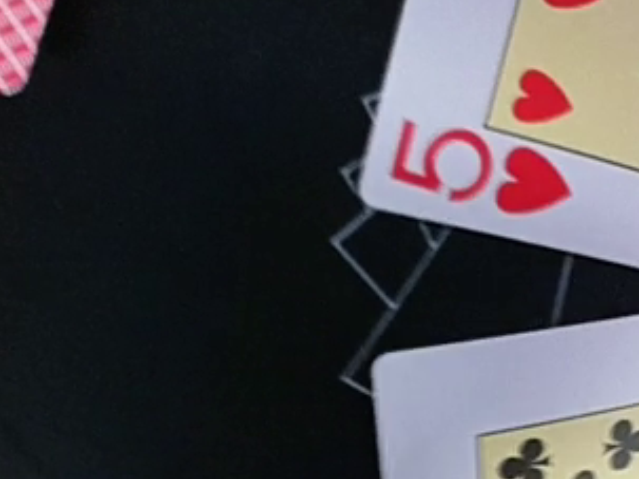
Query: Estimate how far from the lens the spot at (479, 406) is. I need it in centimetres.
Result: approximately 11.2 centimetres
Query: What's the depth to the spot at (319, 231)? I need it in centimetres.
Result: approximately 10.7 centimetres
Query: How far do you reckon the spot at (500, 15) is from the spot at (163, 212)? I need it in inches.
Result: approximately 2.3 inches
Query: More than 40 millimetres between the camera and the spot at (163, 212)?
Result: yes
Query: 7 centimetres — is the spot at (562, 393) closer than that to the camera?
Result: no
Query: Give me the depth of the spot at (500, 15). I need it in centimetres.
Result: approximately 10.4 centimetres
